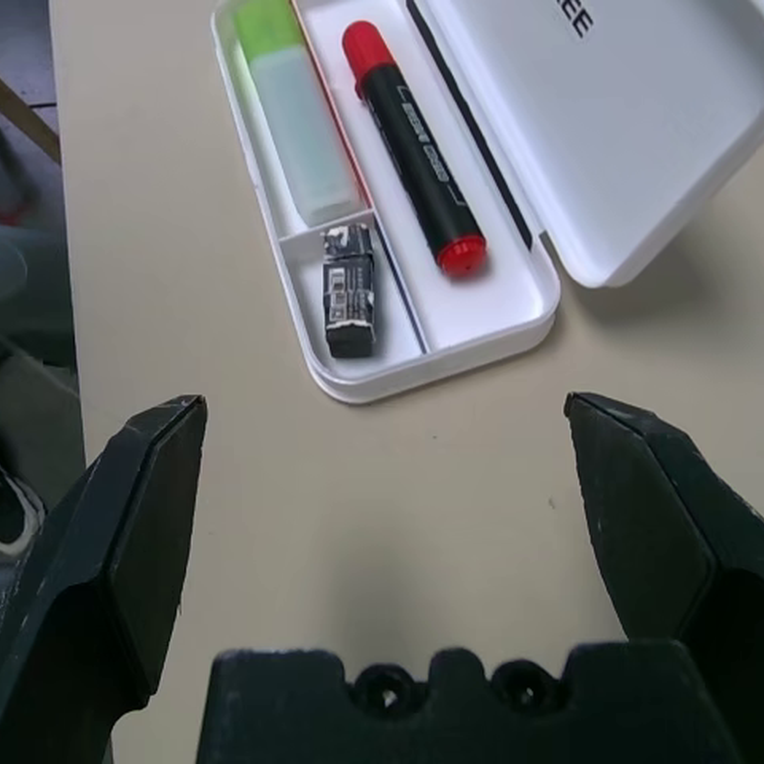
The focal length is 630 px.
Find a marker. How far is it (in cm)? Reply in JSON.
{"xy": [449, 226], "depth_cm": 21.3}
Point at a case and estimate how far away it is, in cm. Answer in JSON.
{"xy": [591, 120], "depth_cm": 18.7}
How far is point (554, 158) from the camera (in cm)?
20.5
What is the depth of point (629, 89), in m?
0.171
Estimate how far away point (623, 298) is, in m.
0.209
